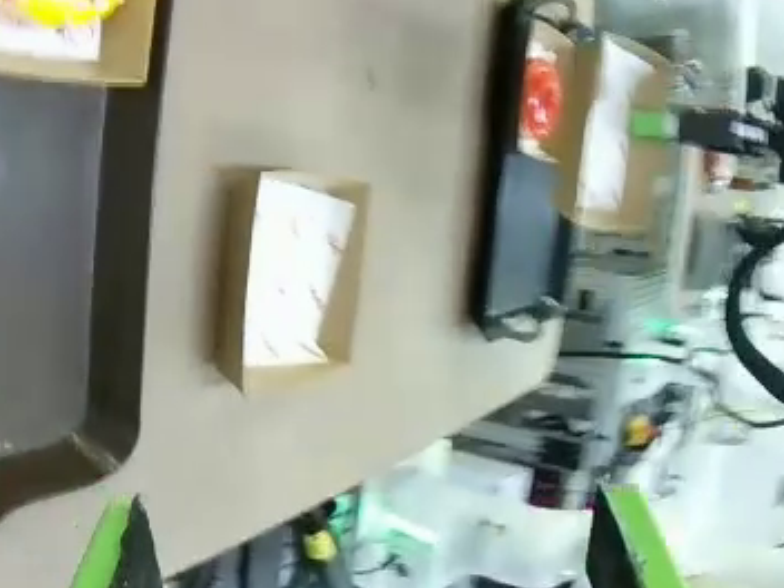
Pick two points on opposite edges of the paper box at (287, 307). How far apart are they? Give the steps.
Actual size ≈ 15.3 cm
Edge pixels: (281, 387), (300, 171)
Size in the image = √((300 − 281)² + (387 − 171)²) = 217 px
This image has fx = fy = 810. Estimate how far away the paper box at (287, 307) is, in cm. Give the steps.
Depth = focal length × actual size ÷ size in the image = 810 × 15.3 ÷ 217 = 57.1 cm
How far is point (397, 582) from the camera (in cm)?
108.7
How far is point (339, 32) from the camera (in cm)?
58.9
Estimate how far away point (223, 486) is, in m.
0.55
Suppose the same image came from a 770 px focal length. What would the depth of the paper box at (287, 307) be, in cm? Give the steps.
Depth = focal length × actual size ÷ size in the image = 770 × 15.3 ÷ 217 = 54.3 cm
